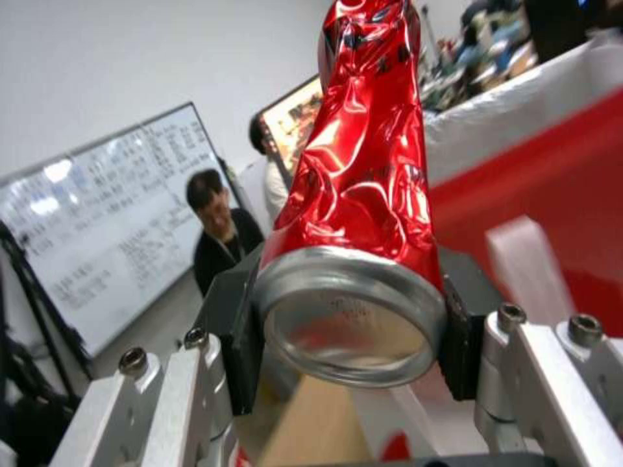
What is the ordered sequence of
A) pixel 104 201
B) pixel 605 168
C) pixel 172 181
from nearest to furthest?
pixel 605 168
pixel 104 201
pixel 172 181

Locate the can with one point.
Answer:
(363, 163)

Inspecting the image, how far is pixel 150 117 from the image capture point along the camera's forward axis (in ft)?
8.028

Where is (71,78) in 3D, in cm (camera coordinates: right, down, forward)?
(-161.4, -80.6, 211.3)

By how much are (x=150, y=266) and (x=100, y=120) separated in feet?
2.752

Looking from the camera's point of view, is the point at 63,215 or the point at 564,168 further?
the point at 63,215

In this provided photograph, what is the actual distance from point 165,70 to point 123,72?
334 millimetres

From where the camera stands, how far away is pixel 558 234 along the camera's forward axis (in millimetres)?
183

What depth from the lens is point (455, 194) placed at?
0.197 m

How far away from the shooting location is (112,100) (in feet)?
7.477

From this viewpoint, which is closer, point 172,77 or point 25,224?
point 25,224

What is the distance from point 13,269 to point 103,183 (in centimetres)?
60.2

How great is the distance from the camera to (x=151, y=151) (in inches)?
94.07

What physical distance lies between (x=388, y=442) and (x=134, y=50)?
9.261 ft

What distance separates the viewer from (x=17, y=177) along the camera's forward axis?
5.917 ft

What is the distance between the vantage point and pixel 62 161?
196.6 centimetres

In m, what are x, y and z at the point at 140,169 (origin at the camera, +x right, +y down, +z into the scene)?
(-1.245, -0.376, 2.311)

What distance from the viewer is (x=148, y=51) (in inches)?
98.74
